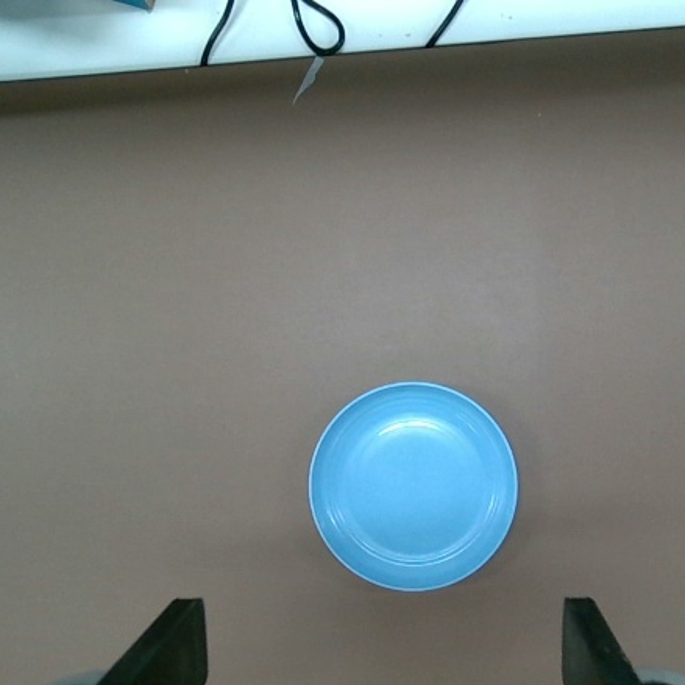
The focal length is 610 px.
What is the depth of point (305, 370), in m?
0.600
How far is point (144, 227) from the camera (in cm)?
60.7
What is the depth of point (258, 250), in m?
0.604
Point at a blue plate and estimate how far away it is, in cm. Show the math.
Pixel: (414, 468)
Endpoints: (309, 486), (517, 486)
Size in the image = 517 - 309 = 208 px
Physical size: about 19.8 cm
Distance = focal length * physical size / size in the image = 610 * 19.8 / 208 = 58.1 cm
